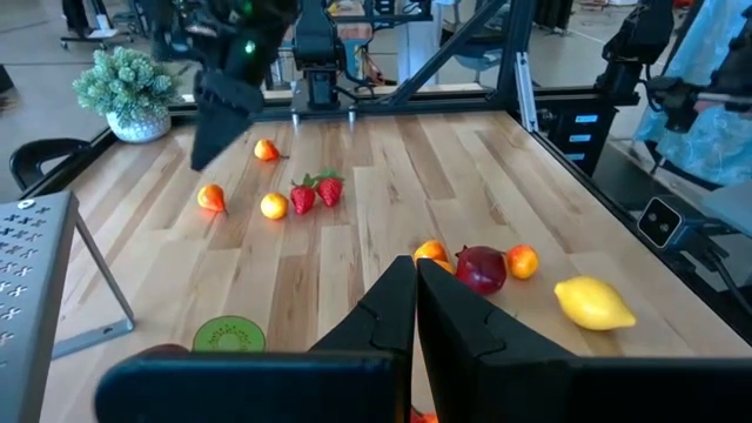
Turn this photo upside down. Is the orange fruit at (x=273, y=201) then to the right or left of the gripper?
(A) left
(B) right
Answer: B
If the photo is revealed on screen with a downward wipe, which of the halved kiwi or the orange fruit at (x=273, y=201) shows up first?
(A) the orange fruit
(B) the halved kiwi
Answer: A
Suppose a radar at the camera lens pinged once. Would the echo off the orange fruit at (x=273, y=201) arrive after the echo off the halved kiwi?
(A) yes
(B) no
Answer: A
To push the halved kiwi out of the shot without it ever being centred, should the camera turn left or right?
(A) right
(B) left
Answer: A
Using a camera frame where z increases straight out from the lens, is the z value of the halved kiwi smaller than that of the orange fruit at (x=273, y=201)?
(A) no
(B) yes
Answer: B
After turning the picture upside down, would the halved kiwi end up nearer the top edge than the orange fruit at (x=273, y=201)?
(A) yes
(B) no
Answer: A
